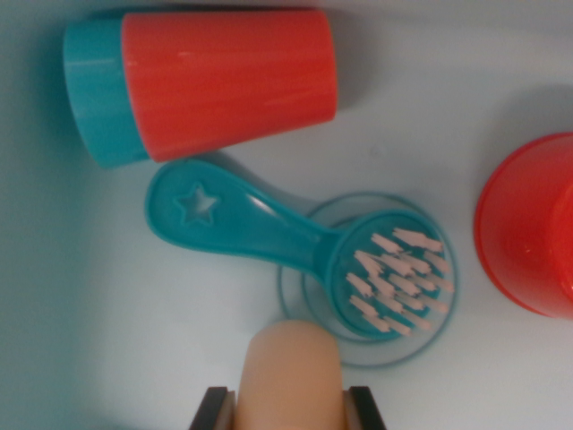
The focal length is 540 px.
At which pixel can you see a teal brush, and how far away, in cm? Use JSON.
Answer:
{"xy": [286, 242], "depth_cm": 17.2}

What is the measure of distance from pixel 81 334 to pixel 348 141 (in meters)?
0.106

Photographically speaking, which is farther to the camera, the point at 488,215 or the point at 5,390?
the point at 488,215

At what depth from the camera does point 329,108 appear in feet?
0.512

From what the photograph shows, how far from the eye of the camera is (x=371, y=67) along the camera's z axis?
175 mm

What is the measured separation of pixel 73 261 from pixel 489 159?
136 mm

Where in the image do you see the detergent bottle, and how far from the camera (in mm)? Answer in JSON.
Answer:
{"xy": [290, 372], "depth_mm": 141}

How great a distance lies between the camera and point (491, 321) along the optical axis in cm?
18.1

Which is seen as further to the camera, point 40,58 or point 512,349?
point 512,349

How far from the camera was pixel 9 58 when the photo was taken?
13.3cm

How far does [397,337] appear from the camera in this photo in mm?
181

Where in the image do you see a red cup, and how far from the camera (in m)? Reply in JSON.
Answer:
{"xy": [201, 85], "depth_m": 0.143}

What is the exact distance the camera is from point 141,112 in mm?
140

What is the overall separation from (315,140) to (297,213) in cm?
2.5

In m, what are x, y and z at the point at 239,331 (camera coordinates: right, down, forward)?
(-0.017, 0.037, 0.183)

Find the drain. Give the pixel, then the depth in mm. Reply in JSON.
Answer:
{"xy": [376, 359], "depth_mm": 183}

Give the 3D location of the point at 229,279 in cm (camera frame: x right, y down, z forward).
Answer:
(-2.0, 2.0, 18.2)

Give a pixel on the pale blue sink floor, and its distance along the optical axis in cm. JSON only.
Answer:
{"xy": [80, 305], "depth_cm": 17.6}

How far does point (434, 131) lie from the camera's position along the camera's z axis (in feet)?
0.578

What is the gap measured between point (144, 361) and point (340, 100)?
10.8cm

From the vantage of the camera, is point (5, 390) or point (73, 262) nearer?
point (5, 390)

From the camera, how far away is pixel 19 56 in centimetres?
13.6
